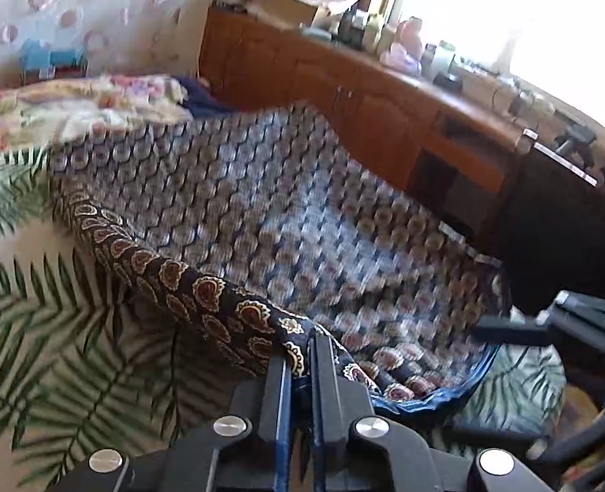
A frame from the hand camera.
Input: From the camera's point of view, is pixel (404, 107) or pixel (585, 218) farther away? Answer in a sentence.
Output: Between pixel (404, 107) and pixel (585, 218), the one that lies farther from the camera is pixel (404, 107).
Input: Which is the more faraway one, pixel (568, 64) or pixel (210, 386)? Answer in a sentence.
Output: Seen from the camera, of pixel (568, 64) and pixel (210, 386) the further one is pixel (568, 64).
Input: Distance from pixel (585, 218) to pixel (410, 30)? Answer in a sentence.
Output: The real-world distance between pixel (410, 30) and pixel (585, 218) is approximately 113.9 centimetres.
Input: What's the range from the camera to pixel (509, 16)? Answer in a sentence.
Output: From the viewpoint of this photo, pixel (509, 16) is 129.9 centimetres away.
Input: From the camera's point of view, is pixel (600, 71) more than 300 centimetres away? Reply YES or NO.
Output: NO.
